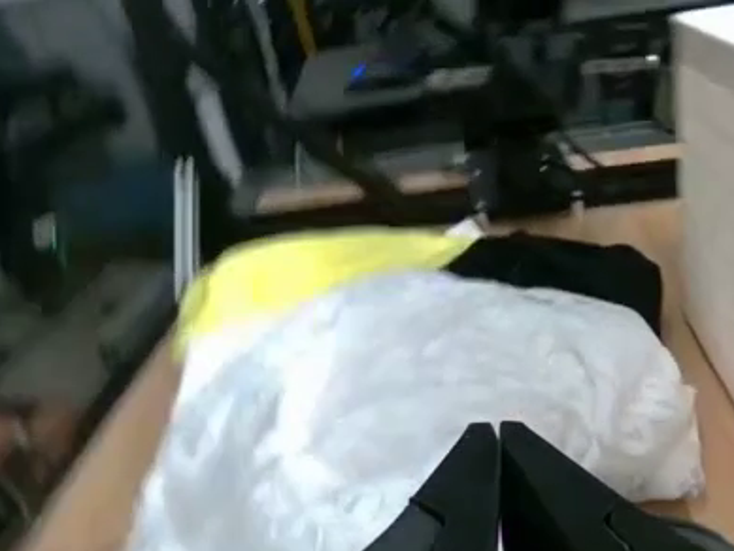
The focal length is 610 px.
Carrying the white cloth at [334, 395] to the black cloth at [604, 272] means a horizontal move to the right in the frame.
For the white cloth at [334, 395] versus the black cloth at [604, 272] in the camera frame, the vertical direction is down.
